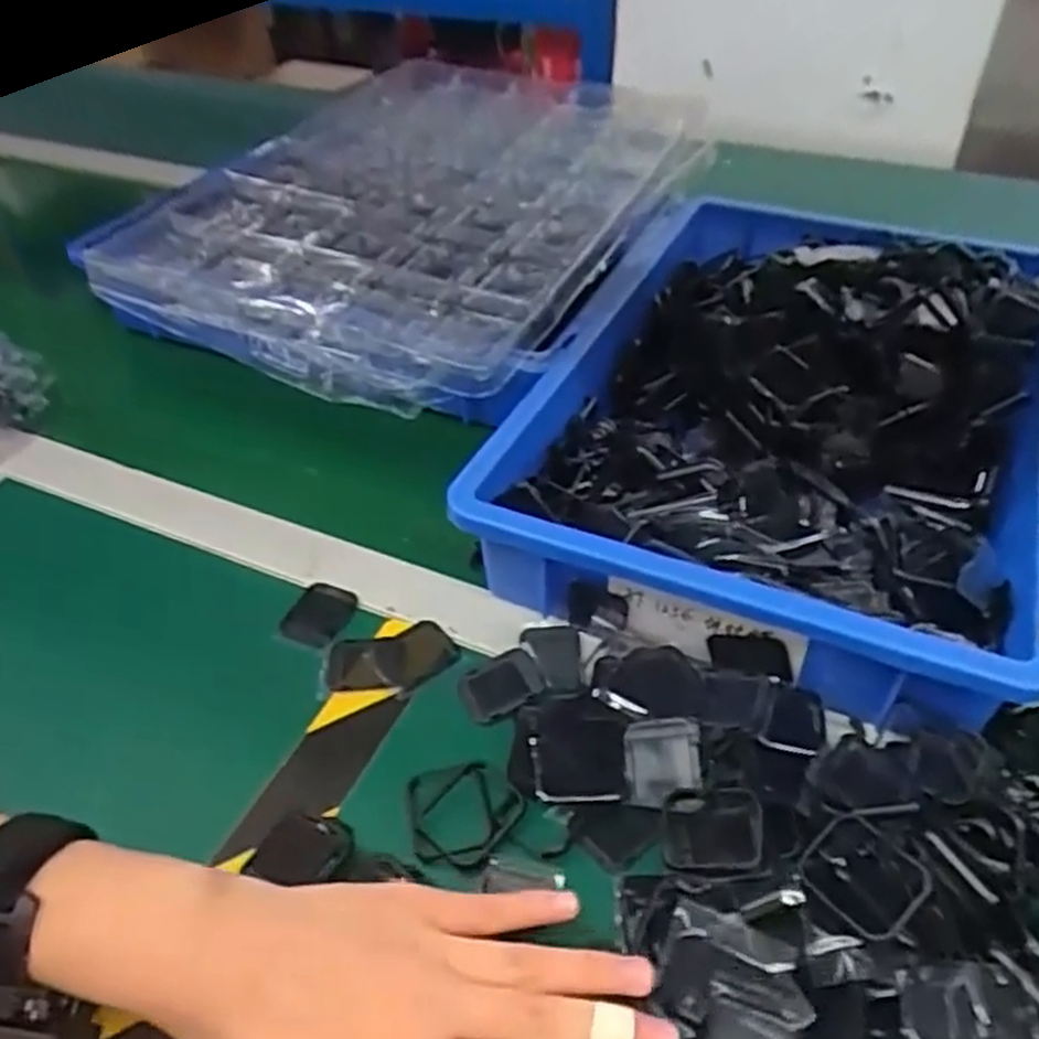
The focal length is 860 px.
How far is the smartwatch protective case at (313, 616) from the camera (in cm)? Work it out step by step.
Opposite edges: (341, 588), (297, 643)
Actual span: about 4.0 cm
Span in pixels = sqrt((341 - 297)^2 + (643 - 588)^2) = 70 px
Distance = focal length * actual span / span in pixels = 860 * 4.0 / 70 = 49.1 cm
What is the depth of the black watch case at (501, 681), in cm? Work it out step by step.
Opposite edges: (465, 705), (538, 667)
Actual span: about 4.3 cm
Span in pixels = sqrt((538 - 465)^2 + (705 - 667)^2) = 82 px
Distance = focal length * actual span / span in pixels = 860 * 4.3 / 82 = 45.1 cm
